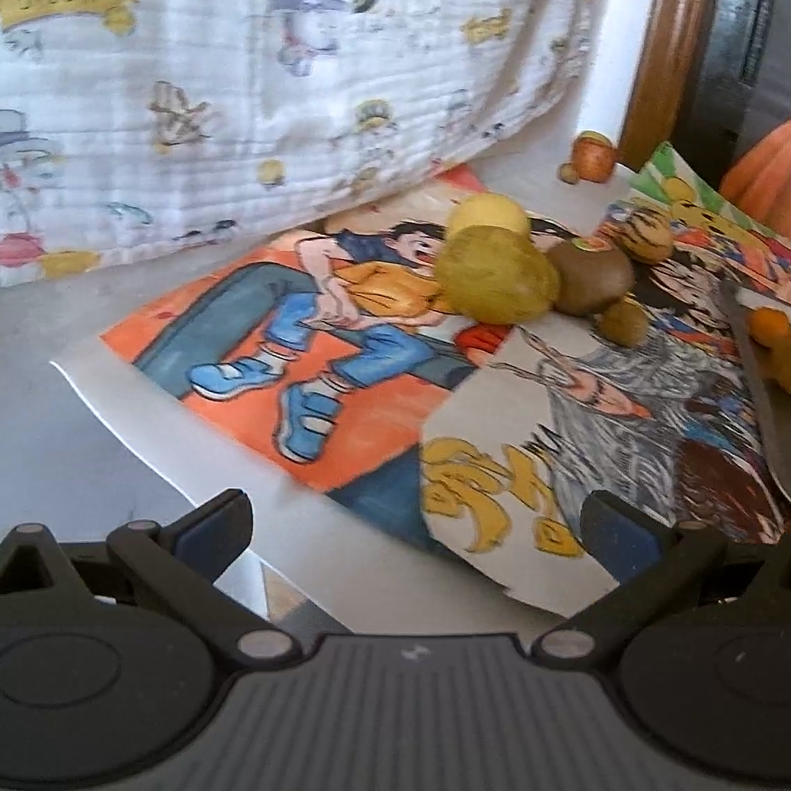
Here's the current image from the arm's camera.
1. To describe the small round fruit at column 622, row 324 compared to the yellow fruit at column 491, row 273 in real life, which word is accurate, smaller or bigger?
smaller
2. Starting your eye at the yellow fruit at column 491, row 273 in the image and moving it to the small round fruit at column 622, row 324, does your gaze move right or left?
right
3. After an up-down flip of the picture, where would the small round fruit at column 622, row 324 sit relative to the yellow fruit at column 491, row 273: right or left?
right
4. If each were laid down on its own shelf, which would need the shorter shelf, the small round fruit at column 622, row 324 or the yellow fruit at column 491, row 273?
the small round fruit
